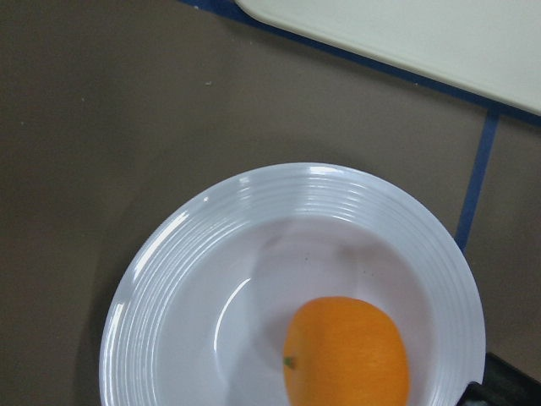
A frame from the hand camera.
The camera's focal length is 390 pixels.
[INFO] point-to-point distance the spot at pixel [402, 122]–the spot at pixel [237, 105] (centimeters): 11.3
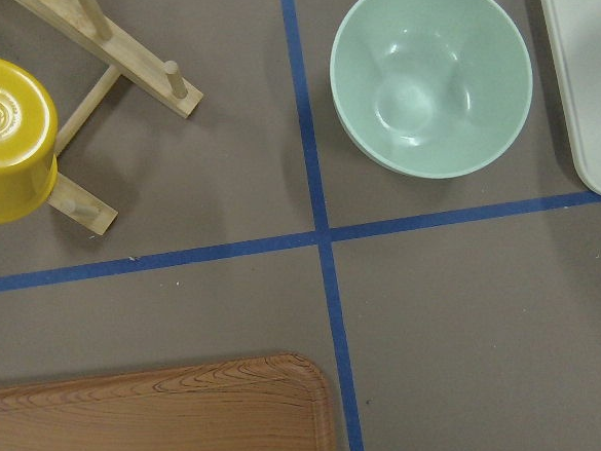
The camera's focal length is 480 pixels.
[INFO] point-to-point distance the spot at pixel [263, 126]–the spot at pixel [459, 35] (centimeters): 14.9
